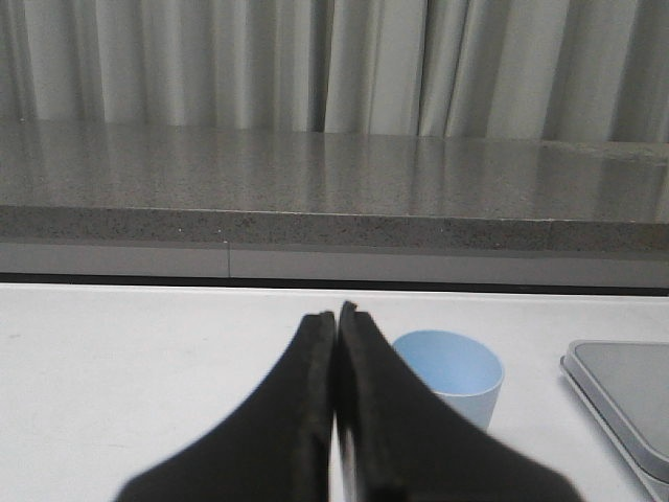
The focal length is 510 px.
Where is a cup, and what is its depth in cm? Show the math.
Position in the image: (450, 372)
Edge pixels: (414, 331), (497, 399)
Apparent size = √((497 - 414)² + (399 - 331)²) = 107 px
True size ≈ 7.9 cm
Depth = focal length · true size / apparent size = 510 · 7.9 / 107 = 37.7 cm
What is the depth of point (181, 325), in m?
0.53
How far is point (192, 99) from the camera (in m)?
1.12
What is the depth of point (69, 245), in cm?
59.6
